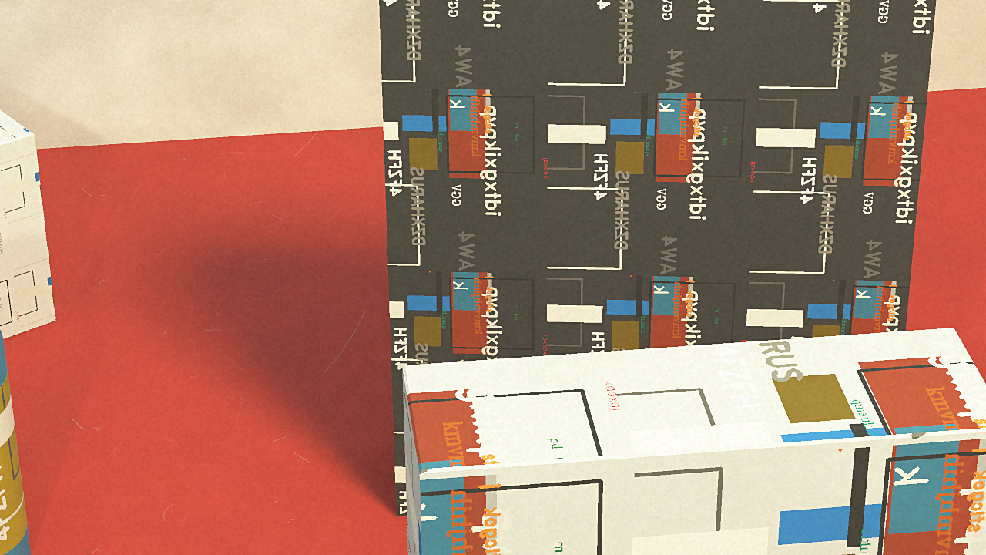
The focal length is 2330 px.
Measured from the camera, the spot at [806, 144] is 0.889 meters away.
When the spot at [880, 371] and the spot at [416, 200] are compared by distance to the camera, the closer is the spot at [880, 371].
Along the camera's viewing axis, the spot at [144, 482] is 1.009 meters out.
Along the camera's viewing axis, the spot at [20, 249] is 1.099 meters out.
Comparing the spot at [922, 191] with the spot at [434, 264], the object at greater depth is the spot at [922, 191].
